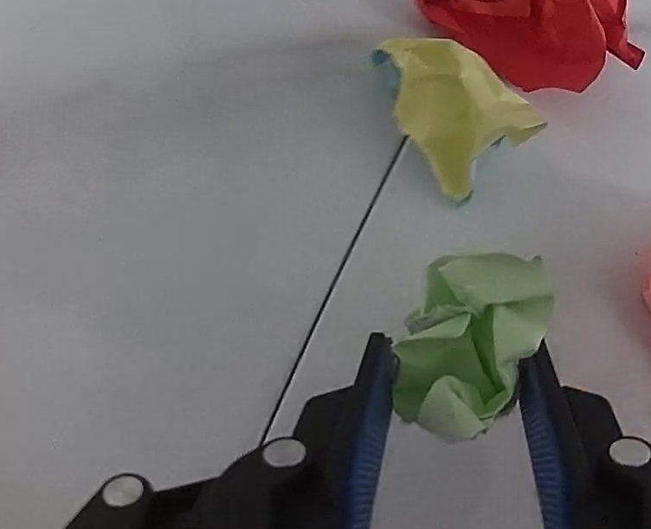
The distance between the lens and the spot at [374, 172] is 0.174 m.
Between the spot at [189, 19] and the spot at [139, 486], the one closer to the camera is the spot at [139, 486].
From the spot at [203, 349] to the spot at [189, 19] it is 0.126 m.
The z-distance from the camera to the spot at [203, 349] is 0.158 m.
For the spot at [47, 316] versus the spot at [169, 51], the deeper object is the spot at [169, 51].
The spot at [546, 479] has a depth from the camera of 0.082 m.
